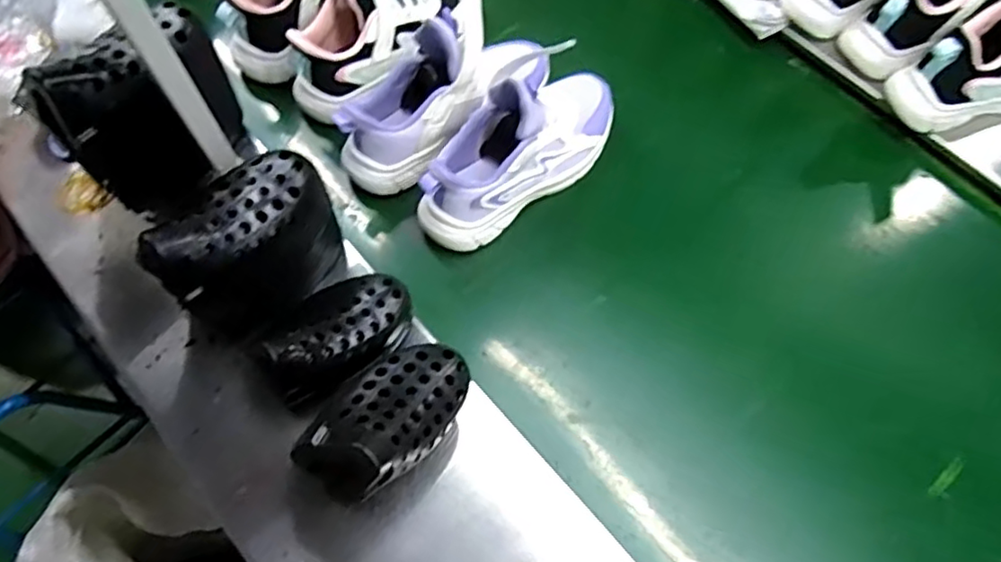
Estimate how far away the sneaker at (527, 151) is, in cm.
65.0
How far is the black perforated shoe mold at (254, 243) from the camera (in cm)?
54.0
